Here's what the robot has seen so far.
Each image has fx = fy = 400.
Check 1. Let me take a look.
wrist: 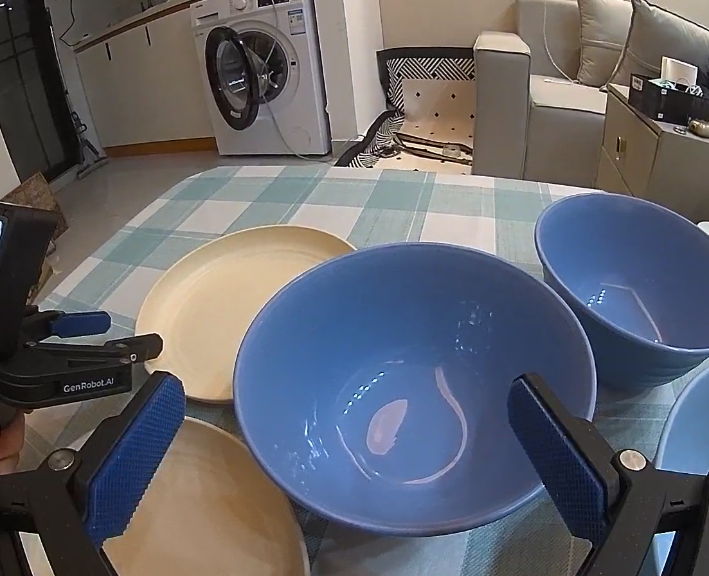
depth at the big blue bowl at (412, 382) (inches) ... 9
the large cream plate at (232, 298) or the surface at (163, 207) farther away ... surface at (163, 207)
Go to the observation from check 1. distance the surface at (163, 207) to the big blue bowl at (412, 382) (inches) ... 18
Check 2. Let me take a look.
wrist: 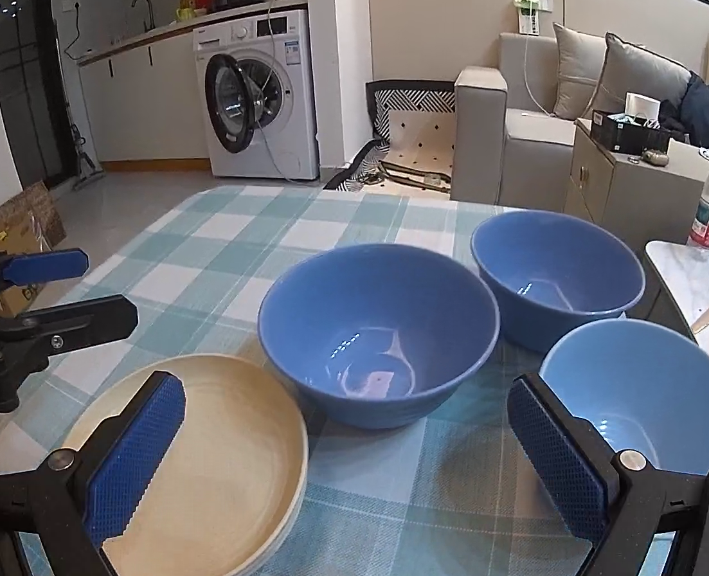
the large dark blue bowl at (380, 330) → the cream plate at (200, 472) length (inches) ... 7
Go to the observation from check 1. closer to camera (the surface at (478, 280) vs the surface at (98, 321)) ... surface at (478, 280)
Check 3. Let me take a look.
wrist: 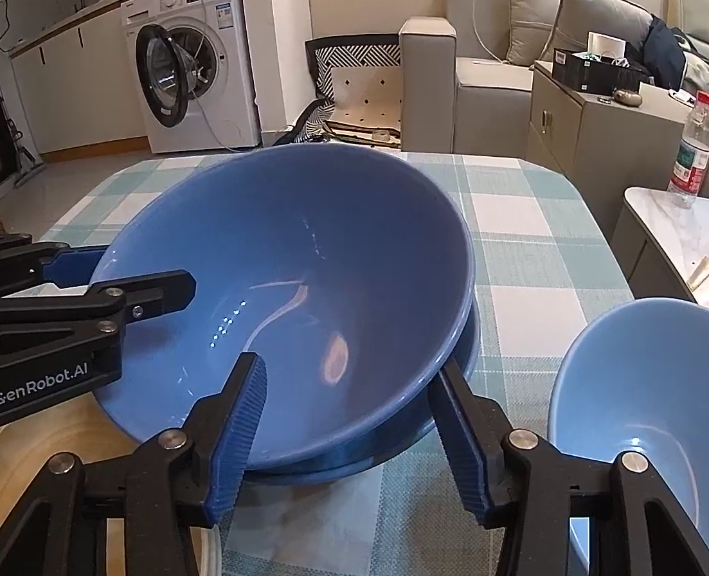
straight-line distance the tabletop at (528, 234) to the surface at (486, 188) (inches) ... 4
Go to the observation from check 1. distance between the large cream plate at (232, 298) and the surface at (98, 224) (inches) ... 65
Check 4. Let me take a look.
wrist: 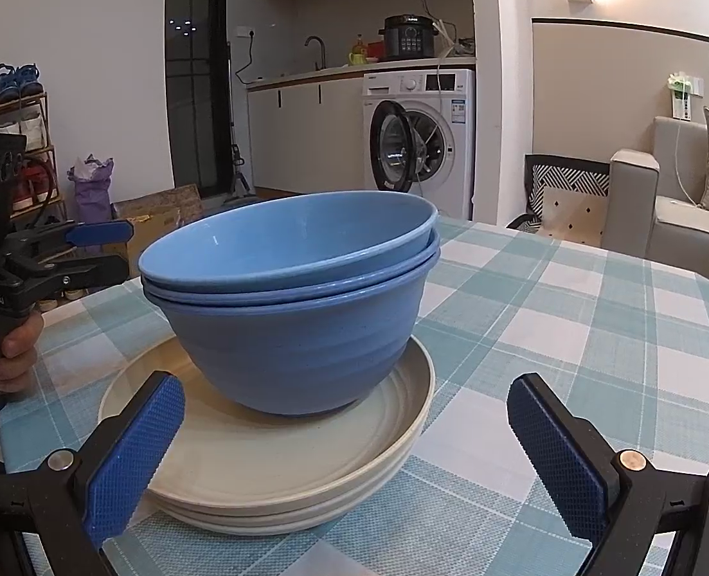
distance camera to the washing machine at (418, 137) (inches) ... 65
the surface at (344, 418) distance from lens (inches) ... 9
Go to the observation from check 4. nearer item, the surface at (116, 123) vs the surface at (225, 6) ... surface at (116, 123)
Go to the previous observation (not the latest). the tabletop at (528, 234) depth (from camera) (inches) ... 14
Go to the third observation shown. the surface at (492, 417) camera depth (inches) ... 3
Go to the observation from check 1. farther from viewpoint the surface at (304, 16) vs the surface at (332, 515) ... surface at (304, 16)
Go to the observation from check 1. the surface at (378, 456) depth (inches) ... 8
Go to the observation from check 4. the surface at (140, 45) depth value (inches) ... 56
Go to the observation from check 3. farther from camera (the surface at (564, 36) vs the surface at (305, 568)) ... surface at (564, 36)
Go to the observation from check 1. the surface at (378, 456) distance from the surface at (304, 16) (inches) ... 64
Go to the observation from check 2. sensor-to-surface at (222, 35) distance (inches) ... 58
